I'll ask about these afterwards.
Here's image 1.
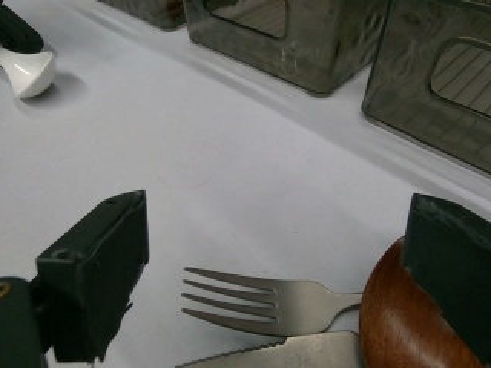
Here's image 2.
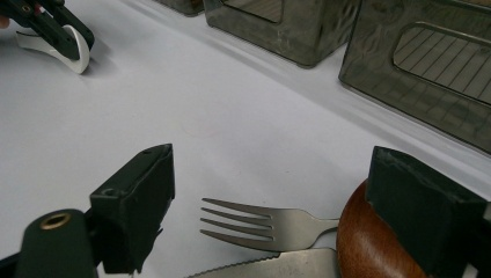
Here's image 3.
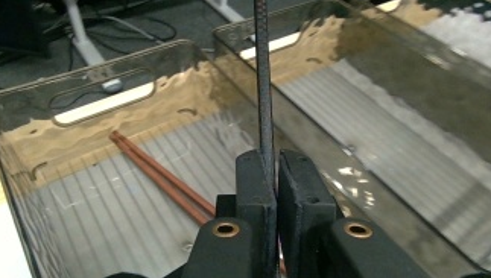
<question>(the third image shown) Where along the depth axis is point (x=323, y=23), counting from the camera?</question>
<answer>14.5 in.</answer>
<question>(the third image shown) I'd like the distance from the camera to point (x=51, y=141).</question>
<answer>10.2 in.</answer>
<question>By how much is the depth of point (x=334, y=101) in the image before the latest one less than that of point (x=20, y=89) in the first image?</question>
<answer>1.8 in.</answer>
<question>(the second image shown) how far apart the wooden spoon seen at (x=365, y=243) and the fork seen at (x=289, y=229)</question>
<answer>1.5 in.</answer>
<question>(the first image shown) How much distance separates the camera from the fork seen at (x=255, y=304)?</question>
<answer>5.5 in.</answer>
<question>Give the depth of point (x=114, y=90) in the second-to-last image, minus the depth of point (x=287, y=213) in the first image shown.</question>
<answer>2.3 in.</answer>
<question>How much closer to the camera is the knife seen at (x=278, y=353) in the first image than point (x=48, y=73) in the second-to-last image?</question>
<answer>5.0 in.</answer>
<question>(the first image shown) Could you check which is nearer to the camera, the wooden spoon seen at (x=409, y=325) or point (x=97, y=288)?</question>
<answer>Point (x=97, y=288).</answer>
